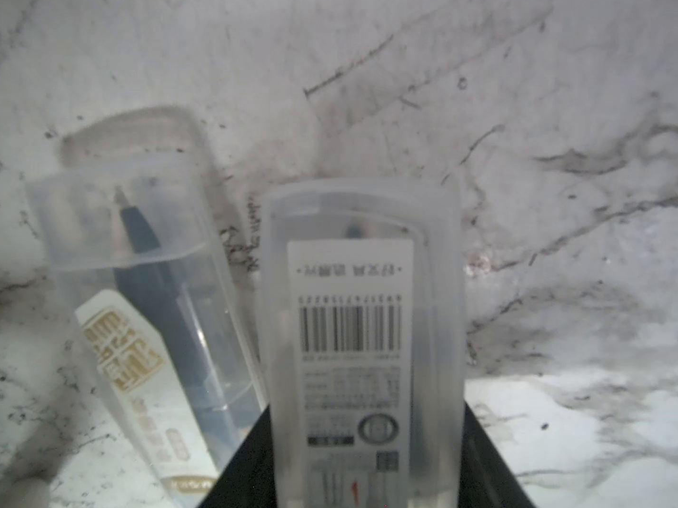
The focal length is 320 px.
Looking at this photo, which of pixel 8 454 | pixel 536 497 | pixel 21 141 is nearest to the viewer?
pixel 21 141

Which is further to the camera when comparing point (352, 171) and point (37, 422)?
point (37, 422)

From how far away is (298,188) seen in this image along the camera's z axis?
8.9cm

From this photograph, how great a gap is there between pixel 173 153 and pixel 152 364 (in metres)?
0.056

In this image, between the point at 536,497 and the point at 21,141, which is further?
the point at 536,497

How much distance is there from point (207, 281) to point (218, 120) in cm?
4.1

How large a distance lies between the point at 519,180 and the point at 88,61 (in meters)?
0.113

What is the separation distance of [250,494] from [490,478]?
1.89 inches

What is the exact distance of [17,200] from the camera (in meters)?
0.103

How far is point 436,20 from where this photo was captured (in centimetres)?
7.0

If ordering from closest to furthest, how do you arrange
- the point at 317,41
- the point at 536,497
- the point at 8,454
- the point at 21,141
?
the point at 317,41, the point at 21,141, the point at 536,497, the point at 8,454

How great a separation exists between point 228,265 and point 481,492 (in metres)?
0.082

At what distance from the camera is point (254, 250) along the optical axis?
0.320 feet

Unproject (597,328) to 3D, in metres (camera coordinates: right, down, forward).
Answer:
(0.078, 0.021, 0.091)

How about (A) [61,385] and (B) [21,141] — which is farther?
(A) [61,385]

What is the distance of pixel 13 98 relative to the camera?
0.299 feet

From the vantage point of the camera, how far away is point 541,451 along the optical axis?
0.111 m

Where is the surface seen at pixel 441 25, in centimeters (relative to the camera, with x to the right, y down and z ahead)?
(2.4, -4.9, 7.0)

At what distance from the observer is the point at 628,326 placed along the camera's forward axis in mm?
89

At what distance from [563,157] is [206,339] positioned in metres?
0.108

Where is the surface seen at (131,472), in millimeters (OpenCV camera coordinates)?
(-85, 84, 144)

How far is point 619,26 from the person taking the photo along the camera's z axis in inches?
2.53

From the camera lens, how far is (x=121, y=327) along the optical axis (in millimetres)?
94
